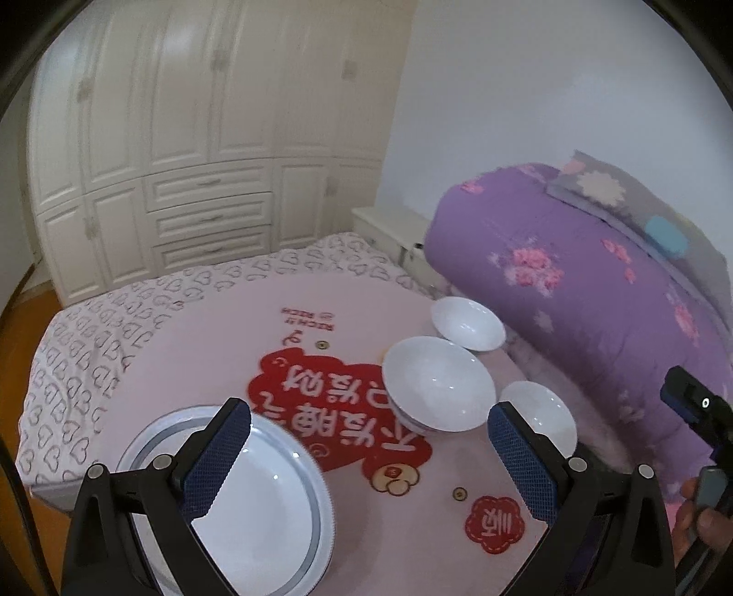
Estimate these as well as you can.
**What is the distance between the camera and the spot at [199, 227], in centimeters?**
147.1 cm.

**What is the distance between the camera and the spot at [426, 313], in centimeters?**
57.8 cm.

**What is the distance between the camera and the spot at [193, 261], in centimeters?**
157.4 cm.

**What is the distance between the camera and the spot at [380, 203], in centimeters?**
200.8 cm.

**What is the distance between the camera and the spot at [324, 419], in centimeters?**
36.8 cm.

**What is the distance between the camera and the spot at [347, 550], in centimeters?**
24.0 cm.

